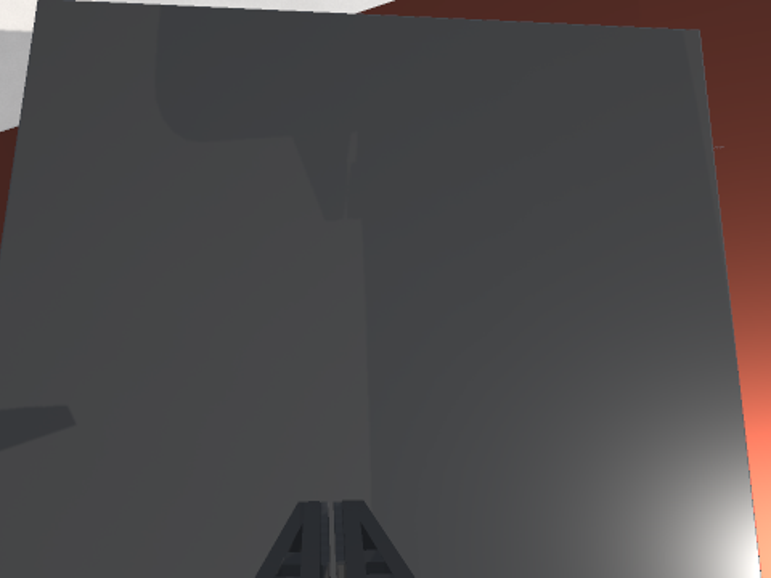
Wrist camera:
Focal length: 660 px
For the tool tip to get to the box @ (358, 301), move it 1 cm to the right, 2 cm up and 8 cm forward.
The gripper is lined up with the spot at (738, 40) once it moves 17 cm to the right and 10 cm up.
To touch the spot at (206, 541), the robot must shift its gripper 3 cm to the left, 4 cm down and 5 cm forward.
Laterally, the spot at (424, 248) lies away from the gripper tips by 3 cm to the right.
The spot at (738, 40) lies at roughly 27 cm from the camera.
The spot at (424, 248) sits 19 cm from the camera.
